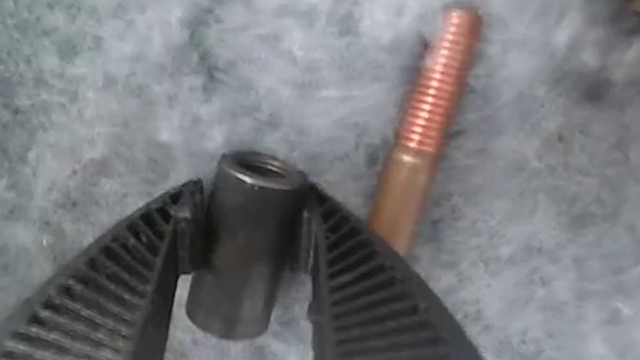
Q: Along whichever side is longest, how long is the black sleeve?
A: About 3.8cm
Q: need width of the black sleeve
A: About 1.8cm
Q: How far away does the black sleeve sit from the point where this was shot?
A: About 11.3cm
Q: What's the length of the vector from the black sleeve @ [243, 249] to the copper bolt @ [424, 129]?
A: About 4.3cm
